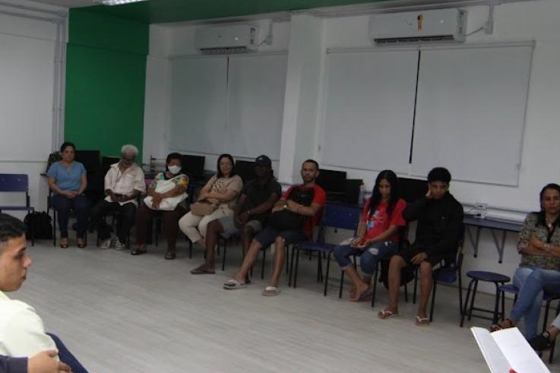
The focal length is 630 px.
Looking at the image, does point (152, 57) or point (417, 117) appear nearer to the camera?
point (417, 117)

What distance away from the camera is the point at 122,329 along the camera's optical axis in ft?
14.3

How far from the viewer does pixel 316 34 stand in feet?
25.0

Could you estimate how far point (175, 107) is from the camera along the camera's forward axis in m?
9.37

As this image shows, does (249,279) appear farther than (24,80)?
No

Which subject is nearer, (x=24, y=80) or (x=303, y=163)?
(x=303, y=163)

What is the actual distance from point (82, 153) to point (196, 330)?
4542 mm

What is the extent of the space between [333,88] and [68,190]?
3403 millimetres

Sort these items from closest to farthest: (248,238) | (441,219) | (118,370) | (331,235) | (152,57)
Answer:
1. (118,370)
2. (441,219)
3. (248,238)
4. (331,235)
5. (152,57)

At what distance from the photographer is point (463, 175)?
650 centimetres

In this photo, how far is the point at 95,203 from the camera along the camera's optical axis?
772 centimetres

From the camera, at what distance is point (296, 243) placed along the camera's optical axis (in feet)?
19.7

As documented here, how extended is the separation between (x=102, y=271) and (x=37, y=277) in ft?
2.13

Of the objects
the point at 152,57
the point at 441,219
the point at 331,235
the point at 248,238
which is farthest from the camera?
the point at 152,57

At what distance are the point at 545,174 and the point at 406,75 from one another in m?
1.77

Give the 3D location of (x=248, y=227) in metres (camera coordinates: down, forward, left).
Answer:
(0.42, 6.34, 0.33)

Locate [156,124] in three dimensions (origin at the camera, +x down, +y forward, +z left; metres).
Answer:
(-0.92, 9.52, 1.86)

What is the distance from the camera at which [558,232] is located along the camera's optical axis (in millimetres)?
4773

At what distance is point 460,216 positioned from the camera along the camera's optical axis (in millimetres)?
5328

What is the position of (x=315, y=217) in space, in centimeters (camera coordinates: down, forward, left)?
(31, 628, -35)

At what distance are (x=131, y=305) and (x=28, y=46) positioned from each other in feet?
15.1

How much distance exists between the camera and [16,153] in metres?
8.08

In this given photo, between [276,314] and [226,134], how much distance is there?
161 inches
